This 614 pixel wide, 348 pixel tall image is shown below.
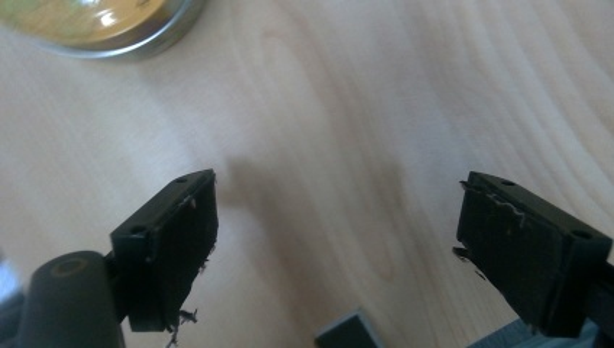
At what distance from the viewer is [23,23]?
0.086m

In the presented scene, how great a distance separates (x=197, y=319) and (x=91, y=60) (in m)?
0.103

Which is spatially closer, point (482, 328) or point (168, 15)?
point (168, 15)

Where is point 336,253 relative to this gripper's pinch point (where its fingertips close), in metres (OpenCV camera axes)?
(0.003, 0.024, 0.010)

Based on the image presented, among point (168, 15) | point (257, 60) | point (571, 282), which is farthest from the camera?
point (257, 60)

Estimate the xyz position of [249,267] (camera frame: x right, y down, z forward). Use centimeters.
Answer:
(-2.2, 3.6, 12.1)

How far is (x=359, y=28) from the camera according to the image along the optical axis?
0.113 meters

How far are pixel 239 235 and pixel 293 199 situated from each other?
2.5cm

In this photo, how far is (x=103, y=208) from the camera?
116 mm

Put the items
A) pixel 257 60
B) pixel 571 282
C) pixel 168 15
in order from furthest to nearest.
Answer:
1. pixel 257 60
2. pixel 168 15
3. pixel 571 282

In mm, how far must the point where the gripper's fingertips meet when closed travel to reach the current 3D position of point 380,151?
25

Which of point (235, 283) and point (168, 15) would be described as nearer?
point (168, 15)

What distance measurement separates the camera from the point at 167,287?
66 millimetres

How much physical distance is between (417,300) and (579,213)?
2.93 inches

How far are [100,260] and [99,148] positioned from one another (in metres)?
0.067

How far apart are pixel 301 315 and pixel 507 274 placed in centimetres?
7.7

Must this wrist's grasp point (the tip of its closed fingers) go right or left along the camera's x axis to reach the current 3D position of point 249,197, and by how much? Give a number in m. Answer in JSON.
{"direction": "left", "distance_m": 0.030}

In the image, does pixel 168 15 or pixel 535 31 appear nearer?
pixel 168 15

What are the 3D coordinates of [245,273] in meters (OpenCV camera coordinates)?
(-0.023, 0.038, 0.121)

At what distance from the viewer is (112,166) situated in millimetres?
114

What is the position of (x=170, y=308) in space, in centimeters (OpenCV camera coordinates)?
(-2.9, 2.9, 6.7)

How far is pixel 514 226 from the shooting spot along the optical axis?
0.073 m

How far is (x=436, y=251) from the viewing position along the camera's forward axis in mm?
124

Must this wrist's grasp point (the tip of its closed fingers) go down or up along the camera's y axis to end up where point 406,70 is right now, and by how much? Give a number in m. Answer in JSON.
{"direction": "up", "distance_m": 0.045}

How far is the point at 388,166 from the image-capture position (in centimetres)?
12.0

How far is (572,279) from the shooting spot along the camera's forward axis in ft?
0.199
